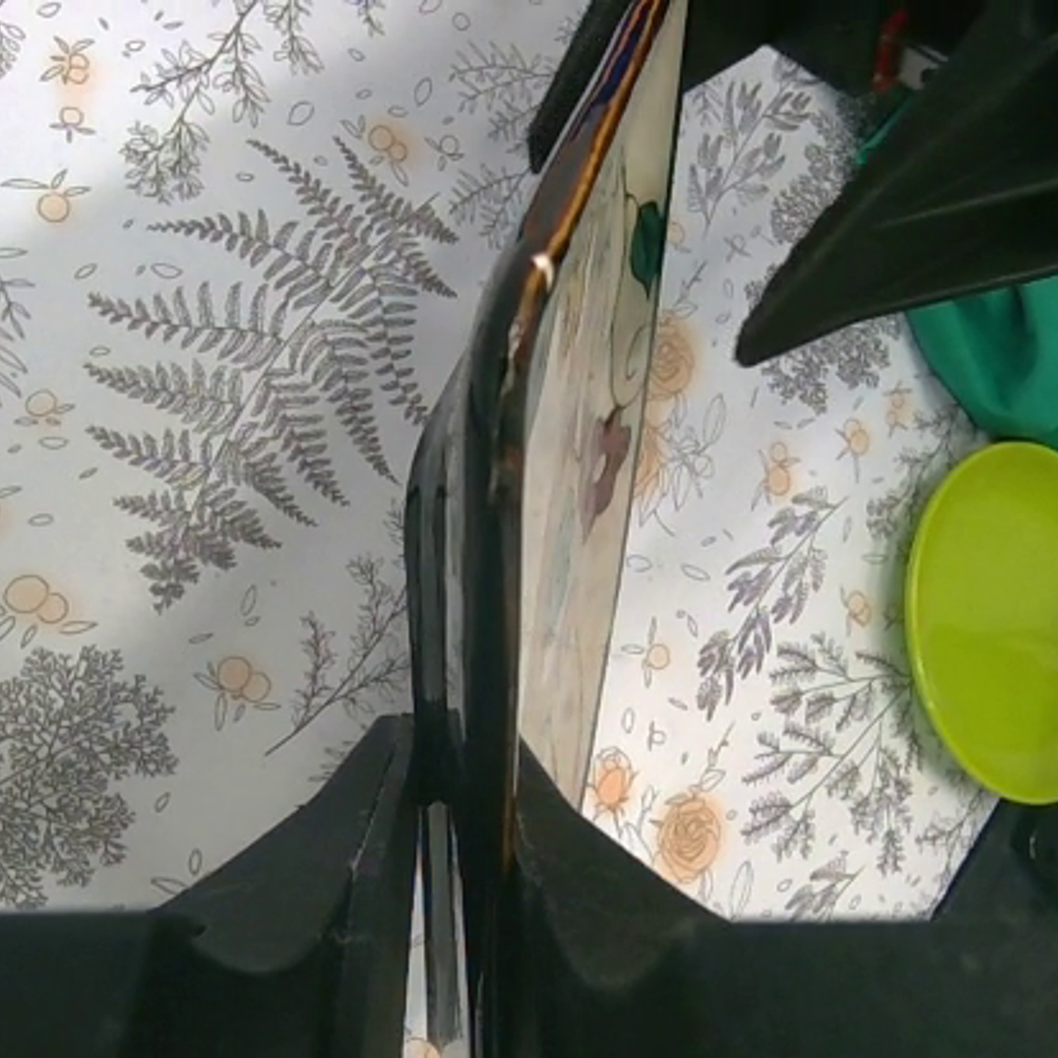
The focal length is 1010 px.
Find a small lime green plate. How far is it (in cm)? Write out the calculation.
Position in the image: (1026, 614)
Endpoints: (1027, 445), (1027, 801)
Size in the image = 801 − 445 = 356 px
True size ≈ 14.9 cm
Distance from the camera = focal length × true size ÷ size in the image = 1010 × 14.9 ÷ 356 = 42.3 cm
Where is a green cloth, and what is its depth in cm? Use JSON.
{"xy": [1031, 356], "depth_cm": 39.9}
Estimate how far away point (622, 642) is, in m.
0.348
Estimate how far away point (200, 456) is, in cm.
29.0
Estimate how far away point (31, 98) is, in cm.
27.6
